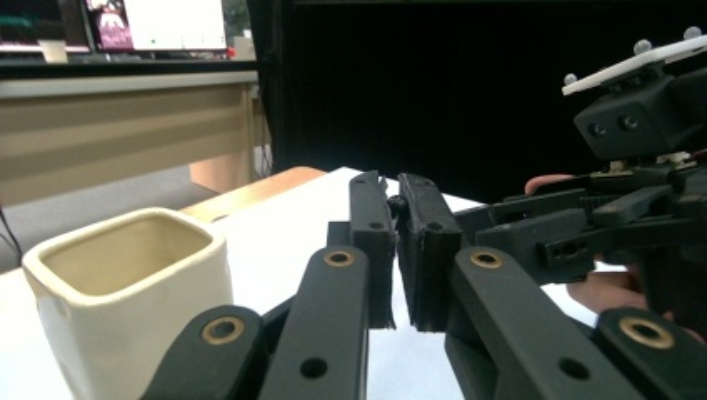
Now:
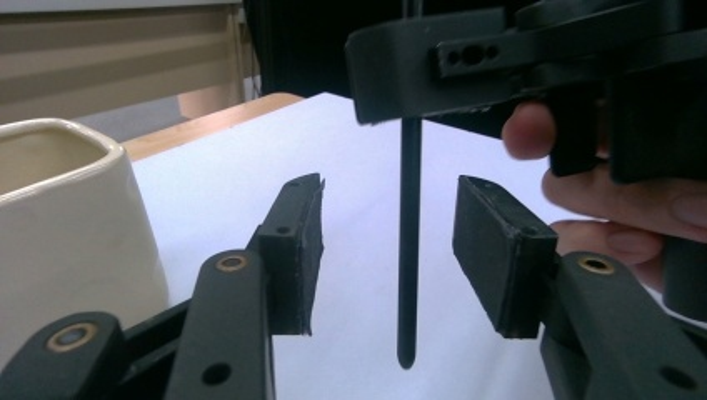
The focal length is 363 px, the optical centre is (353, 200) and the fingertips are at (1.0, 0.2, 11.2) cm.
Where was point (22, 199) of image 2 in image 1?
[165, 278]
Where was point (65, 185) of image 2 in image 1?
[192, 266]
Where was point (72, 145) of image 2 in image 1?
[169, 230]
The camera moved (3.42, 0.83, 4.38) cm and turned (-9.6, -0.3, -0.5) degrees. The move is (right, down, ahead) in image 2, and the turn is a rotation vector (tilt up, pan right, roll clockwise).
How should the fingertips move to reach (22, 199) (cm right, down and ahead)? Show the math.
In image 1: (165, 278)
Lens distortion: small
Without the rotation = (165, 278) rotated by (9.6, 0.3, 0.5) degrees = (171, 214)
Parallax in x = 171 - 22 = 149 px
Pixels from centre = 171 - 353 = -182 px
Depth = (focal length * move right - pixels from centre * move ahead) / parallax = (363 * 3.42 - (-182) * 4.38) / 149 = (1241.46 - (-797.16)) / 149 = 2038.62 / 149 = 13.7 cm
Right of the camera = (x - centre x) * depth / focal length = (22 - 353) * 13.7 / 363 = -12.5 cm
Down from the camera = (y - centre y) * depth / focal length = (199 - 200) * 13.7 / 363 = 0.0 cm
Offset = (right, down, depth) - fingertips = (-12.5, 0.0, 13.7) - (1.0, 0.2, 11.2) = (-13.5, -0.2, 2.5) cm
Would closing now pinch that exact spot? no
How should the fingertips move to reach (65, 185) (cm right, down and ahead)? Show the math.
In image 1: (192, 266)
Lens distortion: small
Without the rotation = (192, 266) rotated by (9.6, 0.3, 0.5) degrees = (196, 203)
Parallax in x = 196 - 65 = 131 px
Pixels from centre = 196 - 353 = -157 px
Depth = (focal length * move right - pixels from centre * move ahead) / parallax = (363 * 3.42 - (-157) * 4.38) / 131 = (1241.46 - (-687.66)) / 131 = 1929.12 / 131 = 14.7 cm
Right of the camera = (x - centre x) * depth / focal length = (65 - 353) * 14.7 / 363 = -11.7 cm
Down from the camera = (y - centre y) * depth / focal length = (185 - 200) * 14.7 / 363 = -0.6 cm
Offset = (right, down, depth) - fingertips = (-11.7, -0.6, 14.7) - (1.0, 0.2, 11.2) = (-12.7, -0.8, 3.5) cm
Would closing now pinch that exact spot? no
